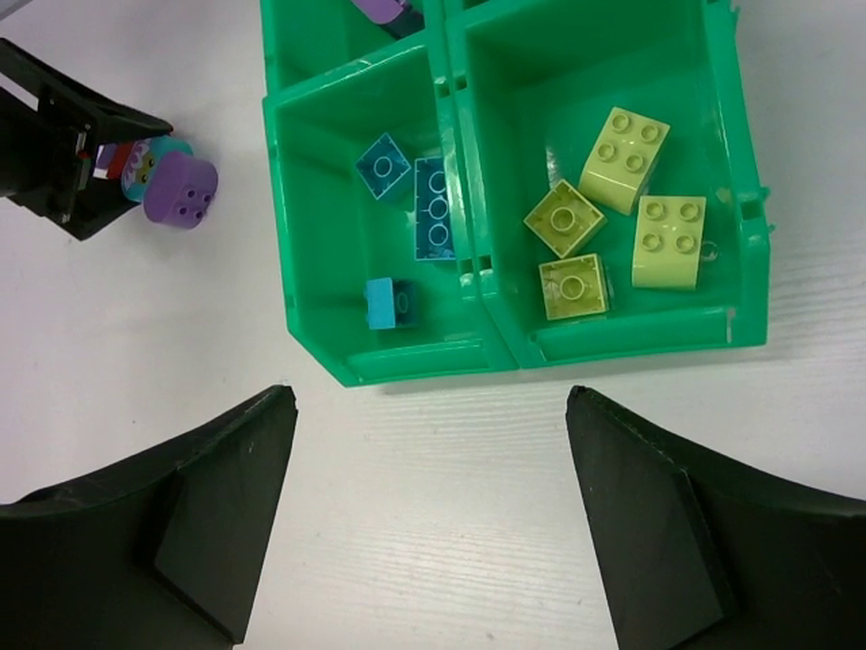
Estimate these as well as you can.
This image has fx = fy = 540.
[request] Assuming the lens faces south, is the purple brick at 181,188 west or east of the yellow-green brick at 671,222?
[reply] east
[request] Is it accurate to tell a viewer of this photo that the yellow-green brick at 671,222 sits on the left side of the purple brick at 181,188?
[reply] no
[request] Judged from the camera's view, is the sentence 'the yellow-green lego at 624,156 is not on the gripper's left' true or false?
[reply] true
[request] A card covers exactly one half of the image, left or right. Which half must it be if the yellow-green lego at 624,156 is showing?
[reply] left
